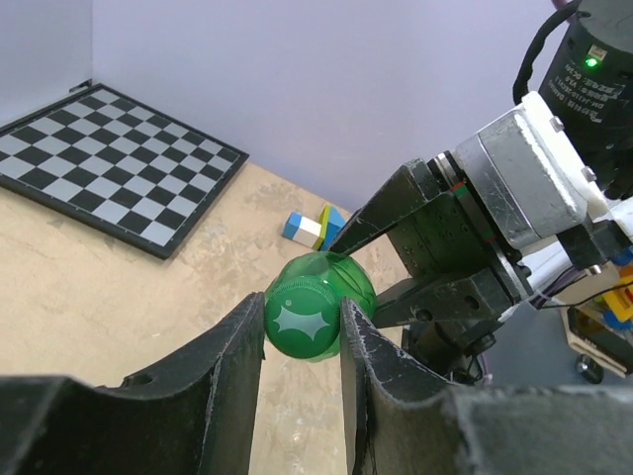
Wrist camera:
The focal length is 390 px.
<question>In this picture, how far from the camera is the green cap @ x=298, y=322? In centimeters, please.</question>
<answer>Close to 13.8 centimeters.</answer>
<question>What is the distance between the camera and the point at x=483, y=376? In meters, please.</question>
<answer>About 0.611 meters from the camera.</answer>
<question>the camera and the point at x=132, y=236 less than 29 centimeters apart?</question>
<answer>No</answer>
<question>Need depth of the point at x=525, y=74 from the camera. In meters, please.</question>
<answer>It's about 0.213 meters away.</answer>
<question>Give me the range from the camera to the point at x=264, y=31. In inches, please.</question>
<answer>25.6 inches from the camera.</answer>
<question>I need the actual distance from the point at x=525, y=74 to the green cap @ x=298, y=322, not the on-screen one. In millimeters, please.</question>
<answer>About 188 millimeters apart.</answer>
